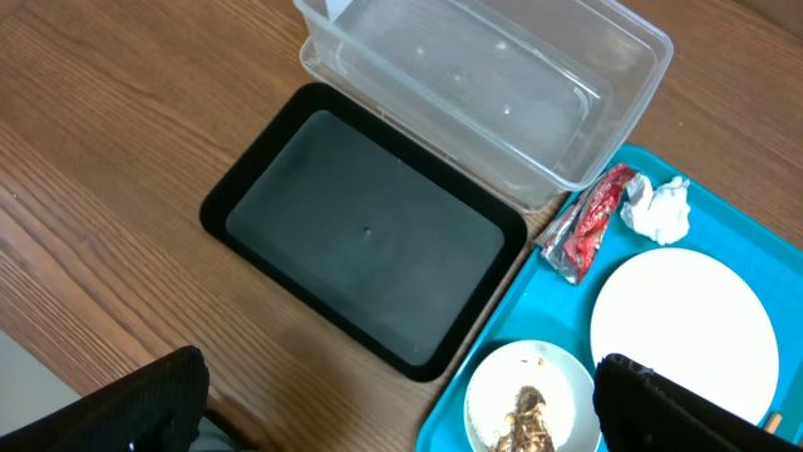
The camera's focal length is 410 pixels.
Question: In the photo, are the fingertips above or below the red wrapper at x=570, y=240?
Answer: Below.

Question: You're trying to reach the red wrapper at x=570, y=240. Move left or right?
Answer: Right.

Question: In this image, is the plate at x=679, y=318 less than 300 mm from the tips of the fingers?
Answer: No.

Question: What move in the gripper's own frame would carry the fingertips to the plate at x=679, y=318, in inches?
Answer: Right 11 in; down 8 in; forward 10 in.

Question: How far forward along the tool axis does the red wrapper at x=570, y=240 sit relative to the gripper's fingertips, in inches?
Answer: 11 in.

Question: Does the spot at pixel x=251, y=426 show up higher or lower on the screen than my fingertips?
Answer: Lower.

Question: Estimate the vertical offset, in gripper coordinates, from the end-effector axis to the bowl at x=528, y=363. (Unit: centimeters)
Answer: Down 21 cm.

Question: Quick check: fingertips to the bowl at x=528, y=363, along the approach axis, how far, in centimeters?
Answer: 22 cm.

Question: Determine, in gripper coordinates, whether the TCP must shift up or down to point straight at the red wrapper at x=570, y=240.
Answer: Down.

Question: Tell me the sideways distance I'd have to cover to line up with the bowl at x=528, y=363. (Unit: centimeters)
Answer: Right 12 cm.

